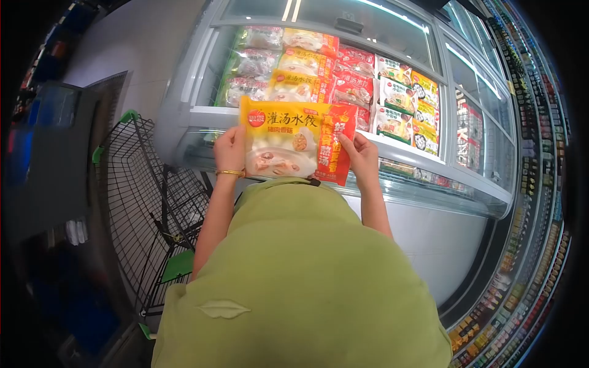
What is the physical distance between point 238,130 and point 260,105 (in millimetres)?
68

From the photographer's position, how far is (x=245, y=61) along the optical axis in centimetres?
65.2

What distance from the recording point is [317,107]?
343mm

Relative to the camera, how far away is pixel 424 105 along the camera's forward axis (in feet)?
2.644

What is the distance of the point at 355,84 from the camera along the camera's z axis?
764 millimetres

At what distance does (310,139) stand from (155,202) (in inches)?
37.48

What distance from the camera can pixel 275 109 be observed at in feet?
1.133

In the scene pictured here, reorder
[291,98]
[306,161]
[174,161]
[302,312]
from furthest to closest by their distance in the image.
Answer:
[291,98]
[174,161]
[306,161]
[302,312]

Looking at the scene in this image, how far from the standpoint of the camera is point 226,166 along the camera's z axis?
1.115ft

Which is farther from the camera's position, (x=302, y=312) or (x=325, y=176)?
(x=325, y=176)

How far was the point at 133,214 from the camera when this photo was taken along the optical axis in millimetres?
681

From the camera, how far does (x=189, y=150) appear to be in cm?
54.5

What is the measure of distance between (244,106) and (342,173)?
9.90 inches

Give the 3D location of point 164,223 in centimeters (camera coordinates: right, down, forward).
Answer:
(-74.8, 20.9, 90.6)

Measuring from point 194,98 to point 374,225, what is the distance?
51.7 cm

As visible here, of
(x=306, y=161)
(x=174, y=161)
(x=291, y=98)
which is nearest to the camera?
(x=306, y=161)

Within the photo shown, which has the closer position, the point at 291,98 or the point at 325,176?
the point at 325,176

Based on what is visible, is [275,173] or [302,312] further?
[275,173]

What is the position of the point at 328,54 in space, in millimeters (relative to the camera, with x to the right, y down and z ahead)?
(155, -577, 651)

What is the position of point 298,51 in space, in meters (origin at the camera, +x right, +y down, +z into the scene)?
(0.027, -0.584, 0.647)

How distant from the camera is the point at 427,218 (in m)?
1.416

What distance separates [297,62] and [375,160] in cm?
58.3

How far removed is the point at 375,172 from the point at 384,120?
1.803ft
